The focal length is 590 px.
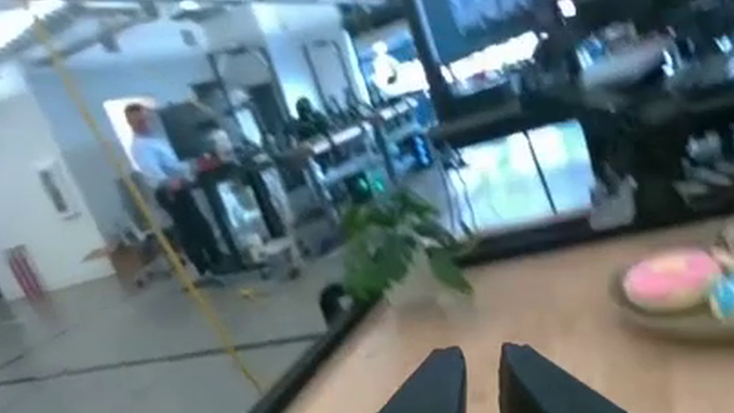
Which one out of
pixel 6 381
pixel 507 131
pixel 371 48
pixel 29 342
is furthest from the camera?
pixel 371 48

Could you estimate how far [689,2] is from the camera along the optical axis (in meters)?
0.528

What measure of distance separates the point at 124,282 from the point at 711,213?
5.218 m

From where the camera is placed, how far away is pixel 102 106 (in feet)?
16.167

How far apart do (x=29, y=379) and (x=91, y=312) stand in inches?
36.75

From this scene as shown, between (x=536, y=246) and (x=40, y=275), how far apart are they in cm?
562.9

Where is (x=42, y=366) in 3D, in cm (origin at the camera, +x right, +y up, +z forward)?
(-199.9, -99.8, 374.7)

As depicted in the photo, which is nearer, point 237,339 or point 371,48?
point 237,339

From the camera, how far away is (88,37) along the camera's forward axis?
4.934 m

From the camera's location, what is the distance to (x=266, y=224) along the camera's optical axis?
4464mm

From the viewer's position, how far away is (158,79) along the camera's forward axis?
16.270 ft

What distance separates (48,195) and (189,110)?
1603 millimetres

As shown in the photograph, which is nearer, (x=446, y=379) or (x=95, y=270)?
(x=446, y=379)

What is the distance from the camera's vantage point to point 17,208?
536.9cm

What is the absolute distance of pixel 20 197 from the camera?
536.1 centimetres

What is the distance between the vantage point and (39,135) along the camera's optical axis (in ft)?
17.460

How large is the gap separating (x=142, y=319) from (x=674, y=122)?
13.069 ft

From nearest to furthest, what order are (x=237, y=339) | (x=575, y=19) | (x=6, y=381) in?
(x=575, y=19)
(x=237, y=339)
(x=6, y=381)

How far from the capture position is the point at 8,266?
17.766ft

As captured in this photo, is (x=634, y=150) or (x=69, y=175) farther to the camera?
(x=69, y=175)

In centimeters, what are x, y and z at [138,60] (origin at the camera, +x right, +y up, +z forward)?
(-179.9, 114.6, 497.7)

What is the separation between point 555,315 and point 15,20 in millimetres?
5605

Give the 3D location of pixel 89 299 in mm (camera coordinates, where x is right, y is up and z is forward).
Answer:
(-2237, -765, 4940)
